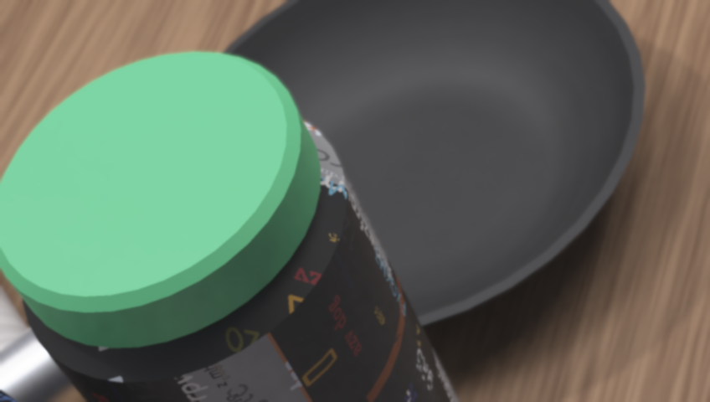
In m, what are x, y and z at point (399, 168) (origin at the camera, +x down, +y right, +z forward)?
(-0.009, 0.013, 0.481)

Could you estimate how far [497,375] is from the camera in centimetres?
43.0

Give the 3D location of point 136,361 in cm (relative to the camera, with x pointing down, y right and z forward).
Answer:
(2.9, -3.9, 30.3)

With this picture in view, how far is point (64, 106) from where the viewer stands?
327 mm

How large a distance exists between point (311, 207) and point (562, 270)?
0.506 feet

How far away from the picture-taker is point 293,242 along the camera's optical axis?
0.30 meters

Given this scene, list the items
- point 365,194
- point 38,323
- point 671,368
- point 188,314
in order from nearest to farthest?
1. point 188,314
2. point 38,323
3. point 671,368
4. point 365,194

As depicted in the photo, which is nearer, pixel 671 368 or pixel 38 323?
pixel 38 323

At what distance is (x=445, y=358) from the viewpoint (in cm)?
43.9

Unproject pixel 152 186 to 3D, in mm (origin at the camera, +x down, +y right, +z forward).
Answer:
(-3, -36, 305)

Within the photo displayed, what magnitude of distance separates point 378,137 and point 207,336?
199 millimetres

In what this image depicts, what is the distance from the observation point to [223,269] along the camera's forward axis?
29.0 centimetres

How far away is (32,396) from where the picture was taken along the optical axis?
1.468 ft

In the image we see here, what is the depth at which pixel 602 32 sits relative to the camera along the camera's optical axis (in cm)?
46.1

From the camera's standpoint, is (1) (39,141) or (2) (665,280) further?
(2) (665,280)

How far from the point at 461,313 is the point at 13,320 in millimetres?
134

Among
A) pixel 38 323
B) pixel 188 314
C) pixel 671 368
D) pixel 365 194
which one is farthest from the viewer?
pixel 365 194

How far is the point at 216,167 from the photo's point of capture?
0.992 feet

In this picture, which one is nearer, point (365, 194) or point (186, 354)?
point (186, 354)

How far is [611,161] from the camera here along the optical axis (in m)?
0.43

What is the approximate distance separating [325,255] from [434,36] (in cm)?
20.5

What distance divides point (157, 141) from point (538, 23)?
197 mm

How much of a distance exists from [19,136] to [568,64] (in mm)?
187
